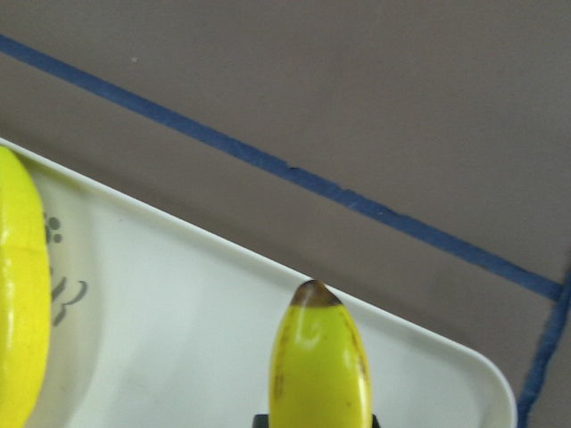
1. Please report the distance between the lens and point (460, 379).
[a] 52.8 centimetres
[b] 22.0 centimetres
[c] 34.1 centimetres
[b] 22.0 centimetres
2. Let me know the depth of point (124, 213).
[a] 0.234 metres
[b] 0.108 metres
[a] 0.234 metres
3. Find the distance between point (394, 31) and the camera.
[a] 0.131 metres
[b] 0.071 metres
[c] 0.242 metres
[c] 0.242 metres
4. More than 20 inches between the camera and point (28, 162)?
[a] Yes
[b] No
[b] No
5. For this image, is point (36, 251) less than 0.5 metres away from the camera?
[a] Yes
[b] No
[a] Yes
